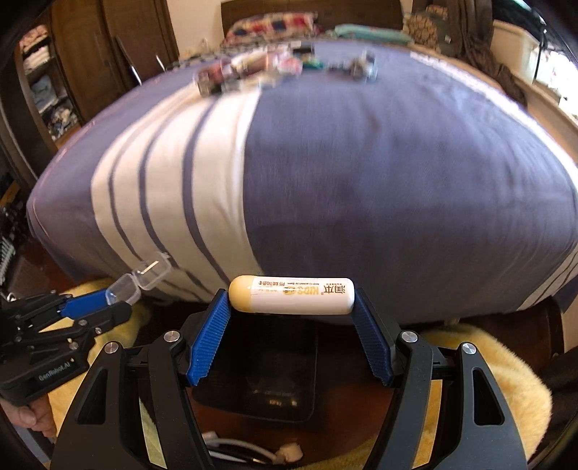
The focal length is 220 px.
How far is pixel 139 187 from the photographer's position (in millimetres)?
165

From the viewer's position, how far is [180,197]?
15.9 centimetres

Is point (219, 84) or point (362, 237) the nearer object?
point (362, 237)

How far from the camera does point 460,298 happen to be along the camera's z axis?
179mm

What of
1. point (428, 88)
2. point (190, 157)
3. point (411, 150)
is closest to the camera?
point (411, 150)

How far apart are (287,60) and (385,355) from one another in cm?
29.2

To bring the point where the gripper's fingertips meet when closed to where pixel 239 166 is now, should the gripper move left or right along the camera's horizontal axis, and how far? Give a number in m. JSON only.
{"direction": "left", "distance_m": 0.035}

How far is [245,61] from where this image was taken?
0.833 ft

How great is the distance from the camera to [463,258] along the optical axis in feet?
0.46

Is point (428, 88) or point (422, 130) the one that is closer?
point (422, 130)

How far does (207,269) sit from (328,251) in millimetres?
122

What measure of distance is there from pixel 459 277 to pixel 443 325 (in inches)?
8.76

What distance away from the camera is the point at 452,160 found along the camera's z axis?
0.12 m

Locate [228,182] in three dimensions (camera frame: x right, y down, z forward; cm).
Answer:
(-4.2, -3.9, 15.0)

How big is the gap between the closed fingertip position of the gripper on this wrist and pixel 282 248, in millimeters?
45

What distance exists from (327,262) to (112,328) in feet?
0.58

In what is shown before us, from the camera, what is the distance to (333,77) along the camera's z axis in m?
0.20

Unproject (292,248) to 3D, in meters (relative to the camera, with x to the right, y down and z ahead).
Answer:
(0.003, 0.008, 0.162)

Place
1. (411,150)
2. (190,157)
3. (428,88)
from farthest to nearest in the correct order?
(428,88)
(190,157)
(411,150)

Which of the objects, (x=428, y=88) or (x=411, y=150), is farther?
(x=428, y=88)

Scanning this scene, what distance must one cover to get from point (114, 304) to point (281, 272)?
0.470 ft

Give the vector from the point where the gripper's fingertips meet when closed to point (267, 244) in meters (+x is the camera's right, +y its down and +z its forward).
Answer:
(-0.016, -0.032, 0.034)

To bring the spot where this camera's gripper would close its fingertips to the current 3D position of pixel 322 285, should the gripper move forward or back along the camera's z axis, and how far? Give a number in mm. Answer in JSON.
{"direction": "back", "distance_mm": 21}

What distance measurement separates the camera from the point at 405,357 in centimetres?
6.4

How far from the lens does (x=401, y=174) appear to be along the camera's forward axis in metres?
0.13

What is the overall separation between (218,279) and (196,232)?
73 millimetres

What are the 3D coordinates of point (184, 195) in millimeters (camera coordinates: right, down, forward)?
(-81, -34, 158)
